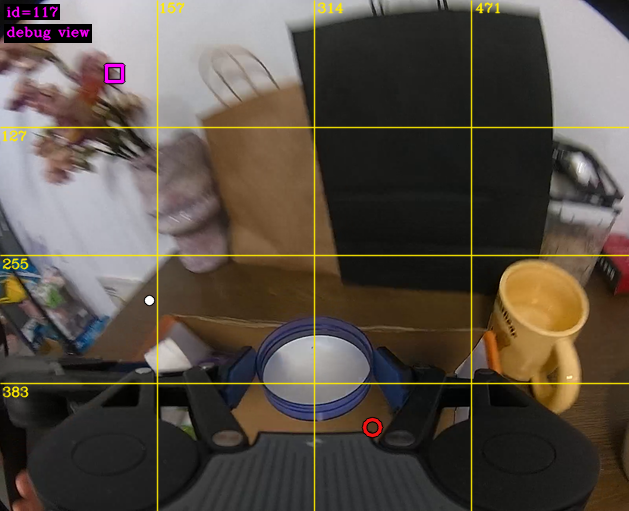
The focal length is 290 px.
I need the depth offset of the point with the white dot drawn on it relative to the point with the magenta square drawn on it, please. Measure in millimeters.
approximately 267 mm
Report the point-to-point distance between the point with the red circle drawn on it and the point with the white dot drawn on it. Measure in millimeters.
approximately 447 mm
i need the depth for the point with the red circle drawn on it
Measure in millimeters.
approximately 234 mm
